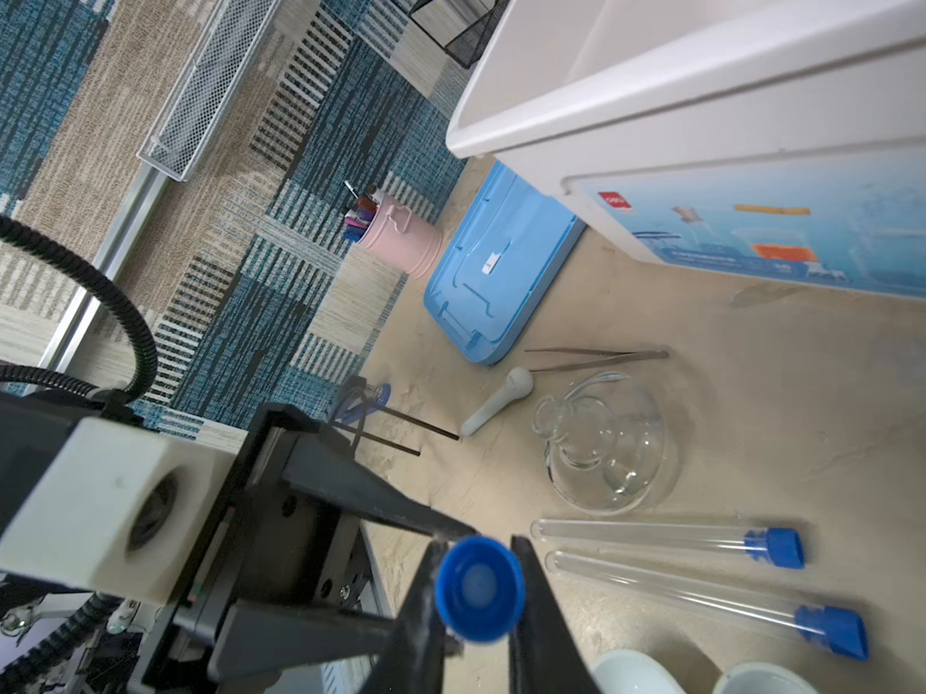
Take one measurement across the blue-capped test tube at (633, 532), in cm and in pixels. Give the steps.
Real size: about 16.4 cm
Endpoints: (532, 523), (802, 549)
Apparent size = sqrt((802 - 532)^2 + (549 - 523)^2) = 271 px
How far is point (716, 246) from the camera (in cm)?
20.9
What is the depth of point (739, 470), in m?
0.209
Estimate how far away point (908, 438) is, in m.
0.166
